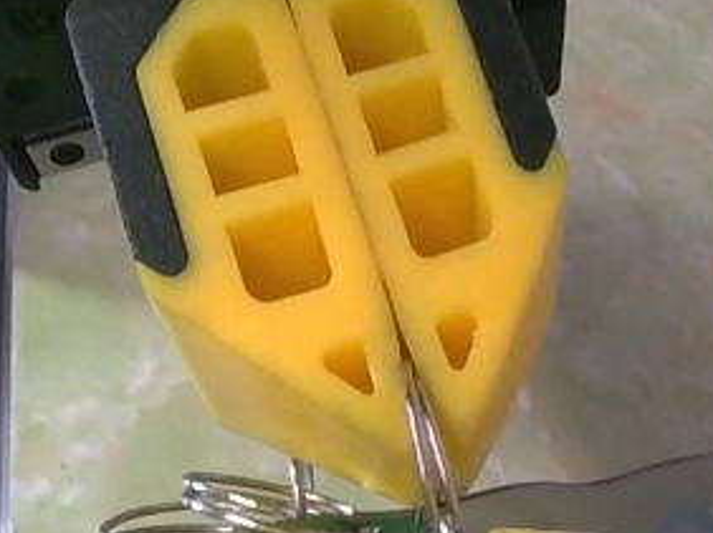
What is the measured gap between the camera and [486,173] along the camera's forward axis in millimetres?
113

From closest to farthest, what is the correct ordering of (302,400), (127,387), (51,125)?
(302,400)
(51,125)
(127,387)

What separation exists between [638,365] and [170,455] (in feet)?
0.600

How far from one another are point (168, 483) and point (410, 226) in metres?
0.270

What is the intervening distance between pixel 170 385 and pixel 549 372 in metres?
0.148

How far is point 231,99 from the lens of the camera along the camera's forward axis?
12.3 centimetres

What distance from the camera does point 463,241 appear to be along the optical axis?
122 mm

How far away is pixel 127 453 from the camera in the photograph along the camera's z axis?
37.1 cm

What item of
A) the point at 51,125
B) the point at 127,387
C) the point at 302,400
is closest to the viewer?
the point at 302,400

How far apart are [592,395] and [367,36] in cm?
28.6

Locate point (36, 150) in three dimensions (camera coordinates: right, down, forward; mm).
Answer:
(-53, -19, 164)

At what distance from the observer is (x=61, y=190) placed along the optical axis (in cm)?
44.7

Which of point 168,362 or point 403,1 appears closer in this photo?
point 403,1

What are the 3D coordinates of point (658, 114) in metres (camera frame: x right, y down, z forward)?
(0.147, -0.074, 0.472)

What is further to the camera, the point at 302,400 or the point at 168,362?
the point at 168,362

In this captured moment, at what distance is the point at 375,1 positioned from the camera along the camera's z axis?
119 mm

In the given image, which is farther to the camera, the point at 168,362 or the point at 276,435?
the point at 168,362

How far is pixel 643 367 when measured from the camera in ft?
1.274

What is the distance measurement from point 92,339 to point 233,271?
1.003 ft

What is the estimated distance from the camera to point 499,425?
0.114m

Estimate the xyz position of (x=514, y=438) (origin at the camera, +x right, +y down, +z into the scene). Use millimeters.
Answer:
(59, 64, 372)

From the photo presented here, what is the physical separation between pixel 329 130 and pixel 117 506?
277 mm

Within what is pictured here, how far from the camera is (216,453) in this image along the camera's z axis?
0.370 metres
